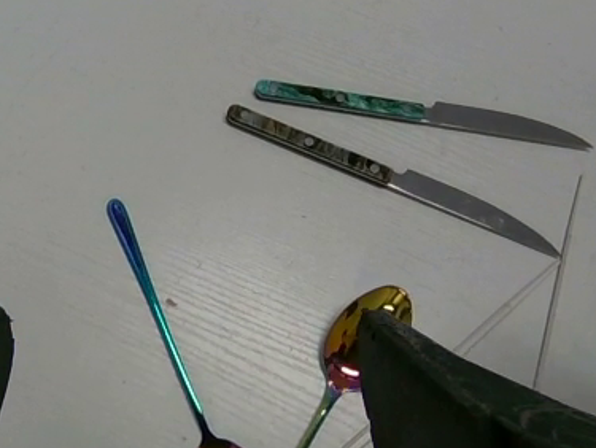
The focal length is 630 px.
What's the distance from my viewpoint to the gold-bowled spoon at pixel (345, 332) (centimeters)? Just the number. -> 36
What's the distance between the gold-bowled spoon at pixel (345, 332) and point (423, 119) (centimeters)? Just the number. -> 17
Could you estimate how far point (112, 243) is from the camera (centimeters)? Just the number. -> 37
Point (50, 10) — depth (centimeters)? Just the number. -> 42
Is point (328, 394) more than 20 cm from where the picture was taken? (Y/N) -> Y
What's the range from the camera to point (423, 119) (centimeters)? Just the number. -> 45
